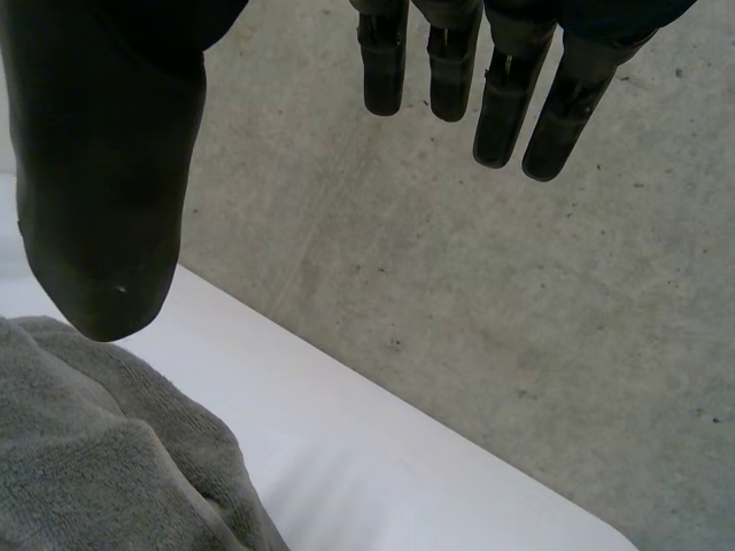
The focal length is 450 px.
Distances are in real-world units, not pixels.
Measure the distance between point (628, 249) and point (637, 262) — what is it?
0.070ft

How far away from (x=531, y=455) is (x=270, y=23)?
79.6cm

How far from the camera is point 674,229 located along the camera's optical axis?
0.609 m

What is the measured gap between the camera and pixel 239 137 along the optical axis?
2.507ft

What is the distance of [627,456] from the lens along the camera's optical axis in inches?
25.41

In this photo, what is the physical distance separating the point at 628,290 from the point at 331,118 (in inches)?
20.09

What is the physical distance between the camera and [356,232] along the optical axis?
72.4 cm

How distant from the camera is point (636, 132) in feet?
2.002

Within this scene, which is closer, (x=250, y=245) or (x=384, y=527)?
(x=384, y=527)

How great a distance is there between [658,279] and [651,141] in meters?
0.188

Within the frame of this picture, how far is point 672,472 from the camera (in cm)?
63.2

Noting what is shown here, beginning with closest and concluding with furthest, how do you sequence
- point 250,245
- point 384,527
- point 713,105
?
point 384,527
point 713,105
point 250,245

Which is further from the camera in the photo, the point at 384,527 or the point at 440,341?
the point at 440,341

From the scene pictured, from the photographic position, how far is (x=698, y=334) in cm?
61.1

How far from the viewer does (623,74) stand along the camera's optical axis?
607 mm

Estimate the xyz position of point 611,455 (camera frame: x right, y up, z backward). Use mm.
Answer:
(360, -266, -651)

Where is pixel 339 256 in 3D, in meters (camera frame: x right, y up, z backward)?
(-0.039, 0.025, -0.734)

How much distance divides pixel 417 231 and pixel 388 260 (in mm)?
64

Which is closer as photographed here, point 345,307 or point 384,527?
point 384,527

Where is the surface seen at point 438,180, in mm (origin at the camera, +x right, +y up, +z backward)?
(113, 138, -685)

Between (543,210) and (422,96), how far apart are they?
9.73 inches

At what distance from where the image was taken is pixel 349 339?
74.1 centimetres

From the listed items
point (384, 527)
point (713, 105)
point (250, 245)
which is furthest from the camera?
point (250, 245)
